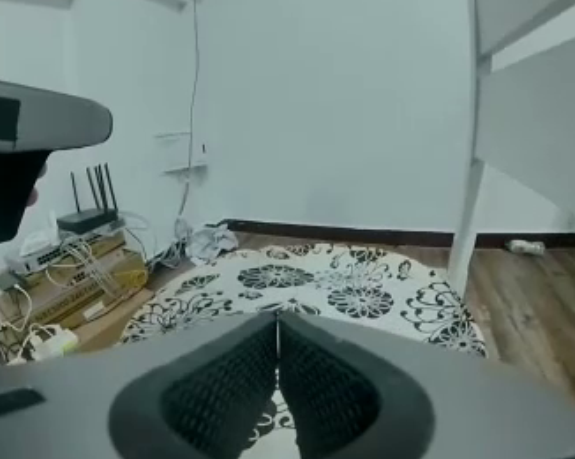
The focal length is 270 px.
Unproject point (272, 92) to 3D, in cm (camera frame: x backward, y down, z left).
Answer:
(-121.6, -67.9, 7.3)

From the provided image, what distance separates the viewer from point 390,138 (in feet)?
3.682

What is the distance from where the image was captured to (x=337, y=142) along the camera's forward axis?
1212 millimetres

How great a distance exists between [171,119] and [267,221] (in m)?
0.762

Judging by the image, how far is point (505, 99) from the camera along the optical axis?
0.627 feet

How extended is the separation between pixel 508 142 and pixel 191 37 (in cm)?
158.3

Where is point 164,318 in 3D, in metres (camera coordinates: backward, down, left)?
(-0.300, 0.109, 0.144)

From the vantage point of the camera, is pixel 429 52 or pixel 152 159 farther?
pixel 152 159

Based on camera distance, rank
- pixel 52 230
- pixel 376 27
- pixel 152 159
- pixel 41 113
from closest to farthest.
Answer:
pixel 41 113, pixel 52 230, pixel 376 27, pixel 152 159

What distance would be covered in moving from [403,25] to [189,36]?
43.73 inches

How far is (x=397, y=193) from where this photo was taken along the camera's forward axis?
1.215 metres

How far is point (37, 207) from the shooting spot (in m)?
0.767

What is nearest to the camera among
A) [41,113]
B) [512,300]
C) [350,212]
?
[41,113]

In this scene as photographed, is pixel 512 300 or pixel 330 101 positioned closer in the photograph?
pixel 512 300

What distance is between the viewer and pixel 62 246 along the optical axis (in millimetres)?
679

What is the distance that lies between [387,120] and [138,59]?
1.175m

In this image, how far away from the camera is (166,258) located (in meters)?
1.256

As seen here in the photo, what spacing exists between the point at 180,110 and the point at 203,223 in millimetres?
645

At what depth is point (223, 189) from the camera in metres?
1.552

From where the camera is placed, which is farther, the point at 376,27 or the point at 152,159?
the point at 152,159

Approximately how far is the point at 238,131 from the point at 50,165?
916mm

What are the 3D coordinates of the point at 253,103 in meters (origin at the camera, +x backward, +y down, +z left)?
(-1.272, -0.650, 0.178)

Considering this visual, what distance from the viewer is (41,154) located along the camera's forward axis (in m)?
0.101
